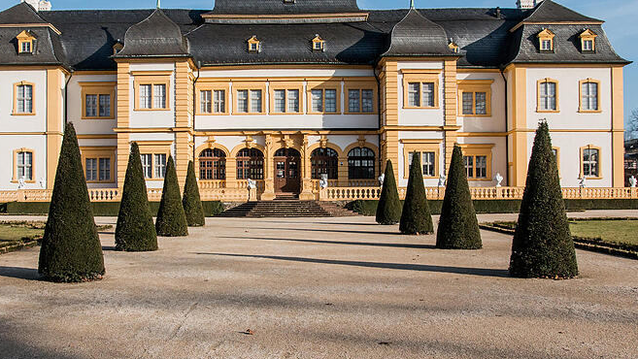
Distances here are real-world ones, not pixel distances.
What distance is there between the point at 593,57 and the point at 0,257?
101 feet

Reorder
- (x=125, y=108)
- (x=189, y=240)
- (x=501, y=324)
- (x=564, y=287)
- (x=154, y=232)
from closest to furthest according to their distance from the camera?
(x=501, y=324) → (x=564, y=287) → (x=154, y=232) → (x=189, y=240) → (x=125, y=108)

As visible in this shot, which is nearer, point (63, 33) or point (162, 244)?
point (162, 244)

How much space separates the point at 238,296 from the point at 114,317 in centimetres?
178

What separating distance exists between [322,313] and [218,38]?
2910 centimetres

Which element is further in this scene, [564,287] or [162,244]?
[162,244]

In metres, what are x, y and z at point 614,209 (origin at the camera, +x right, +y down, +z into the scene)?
(14.23, 1.43, 30.27)

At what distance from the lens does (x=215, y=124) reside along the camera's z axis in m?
33.8

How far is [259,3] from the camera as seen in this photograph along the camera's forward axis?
1439 inches

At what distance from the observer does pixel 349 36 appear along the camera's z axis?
3434 cm

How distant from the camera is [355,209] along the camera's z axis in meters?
29.0

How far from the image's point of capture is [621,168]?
33.4 meters

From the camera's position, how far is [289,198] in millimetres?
32101

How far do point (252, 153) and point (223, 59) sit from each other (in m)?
5.38

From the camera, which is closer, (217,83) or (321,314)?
(321,314)

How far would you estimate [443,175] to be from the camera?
3201 centimetres

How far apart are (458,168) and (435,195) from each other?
54.5 ft

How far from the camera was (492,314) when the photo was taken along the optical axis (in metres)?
7.18

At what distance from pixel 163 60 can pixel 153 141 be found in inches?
163

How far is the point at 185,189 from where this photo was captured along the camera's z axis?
2104cm

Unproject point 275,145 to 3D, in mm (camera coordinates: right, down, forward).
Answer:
(-2404, -1894, 34008)

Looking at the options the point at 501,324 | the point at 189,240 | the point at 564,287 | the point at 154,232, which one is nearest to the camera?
the point at 501,324

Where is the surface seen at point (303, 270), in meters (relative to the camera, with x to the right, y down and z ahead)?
(-0.27, 1.56, 10.69)
